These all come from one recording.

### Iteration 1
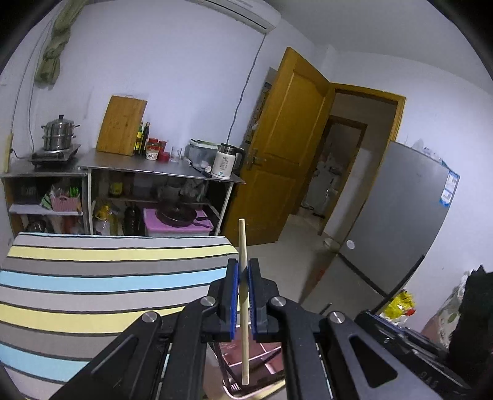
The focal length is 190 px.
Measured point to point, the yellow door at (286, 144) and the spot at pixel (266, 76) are 74 cm apart.
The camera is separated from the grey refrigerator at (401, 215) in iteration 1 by 75 cm.
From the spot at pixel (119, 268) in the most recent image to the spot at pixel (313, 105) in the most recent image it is 189 cm.

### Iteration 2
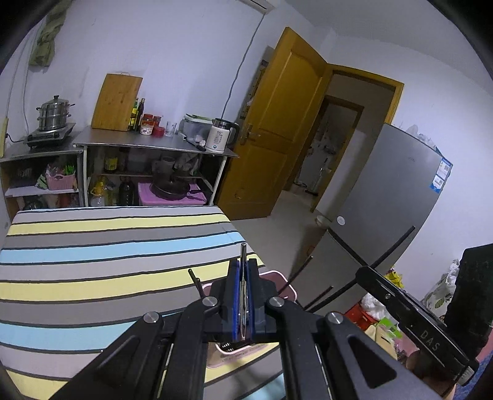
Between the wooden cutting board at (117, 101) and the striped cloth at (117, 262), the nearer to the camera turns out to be the striped cloth.
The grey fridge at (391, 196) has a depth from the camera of 80 cm.
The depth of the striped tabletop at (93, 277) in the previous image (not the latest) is 32 cm.

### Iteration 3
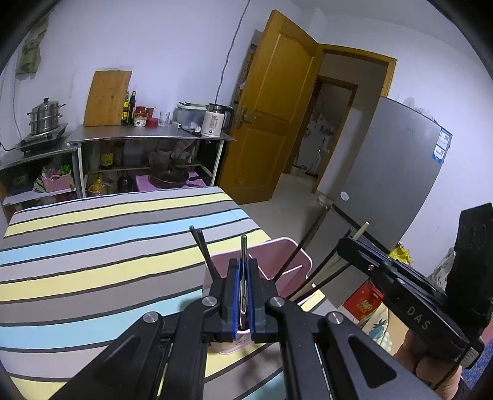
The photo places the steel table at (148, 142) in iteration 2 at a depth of 105 cm.
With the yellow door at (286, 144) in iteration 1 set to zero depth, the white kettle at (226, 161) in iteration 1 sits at -33 cm.
